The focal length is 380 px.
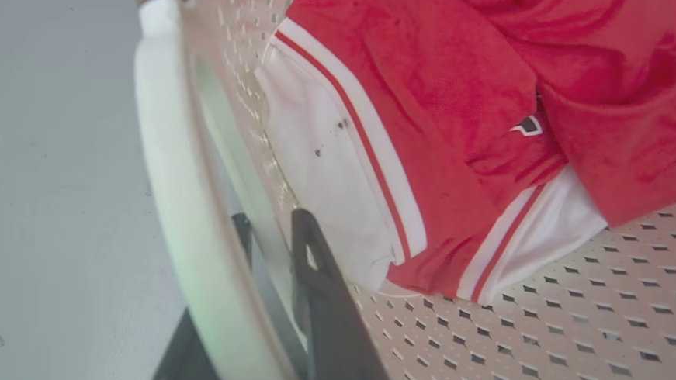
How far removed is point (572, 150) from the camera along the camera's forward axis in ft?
0.677

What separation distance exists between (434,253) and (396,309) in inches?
1.46

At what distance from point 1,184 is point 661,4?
14.45 inches

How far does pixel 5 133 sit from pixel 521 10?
0.306 m

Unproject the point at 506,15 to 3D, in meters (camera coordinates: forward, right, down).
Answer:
(0.187, 0.077, -0.081)

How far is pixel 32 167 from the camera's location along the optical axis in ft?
0.727

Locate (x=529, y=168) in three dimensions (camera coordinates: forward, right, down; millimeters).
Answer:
(220, 102, -11)

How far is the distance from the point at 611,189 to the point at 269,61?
0.629 ft

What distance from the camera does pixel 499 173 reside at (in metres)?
0.218

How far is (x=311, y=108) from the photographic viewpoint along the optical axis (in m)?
0.217

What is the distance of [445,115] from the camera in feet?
0.670

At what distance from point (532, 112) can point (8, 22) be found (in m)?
0.327

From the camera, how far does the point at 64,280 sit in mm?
226

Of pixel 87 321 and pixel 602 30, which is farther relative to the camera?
pixel 87 321

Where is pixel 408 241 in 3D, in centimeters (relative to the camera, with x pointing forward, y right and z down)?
(21.3, 3.7, 2.8)

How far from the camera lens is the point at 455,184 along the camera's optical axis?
0.670 ft

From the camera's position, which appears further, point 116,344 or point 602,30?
point 116,344

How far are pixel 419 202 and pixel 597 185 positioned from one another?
9.0 centimetres

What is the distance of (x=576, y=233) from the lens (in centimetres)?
22.2

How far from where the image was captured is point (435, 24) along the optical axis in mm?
192
